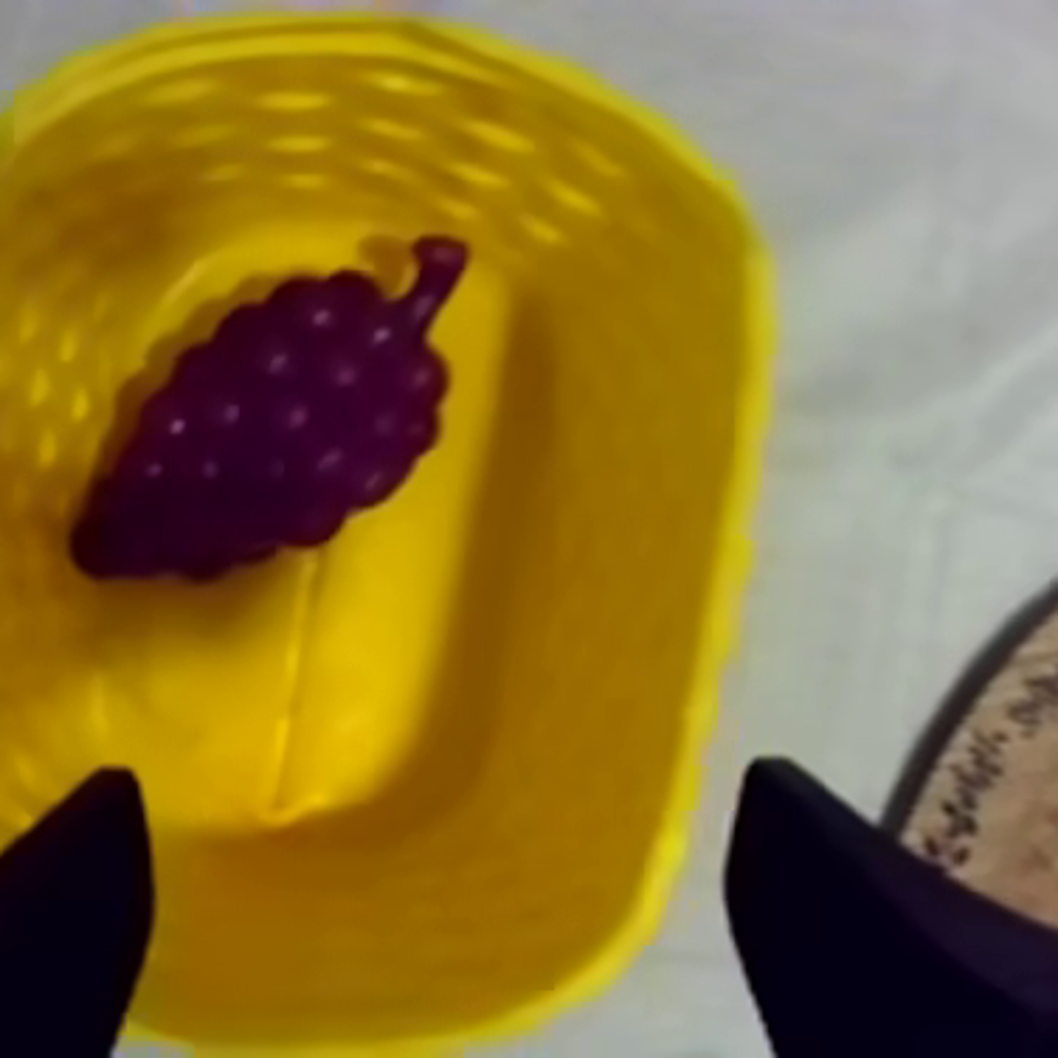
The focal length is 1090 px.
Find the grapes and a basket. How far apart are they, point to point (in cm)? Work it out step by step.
Grapes: pixel (274, 423), depth ≈ 27.7 cm
Basket: pixel (671, 423), depth ≈ 26.3 cm
Offset in the image plane ≈ 9.9 cm
Depth offset = 27.7 − 26.3 = 1.4 cm
Total distance = √(offset in the image plane² + depth offset²) = √(9.9² + 1.4²) = 10.0 cm
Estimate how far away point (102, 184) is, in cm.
26.0
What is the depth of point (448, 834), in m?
0.314
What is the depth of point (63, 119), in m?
0.223
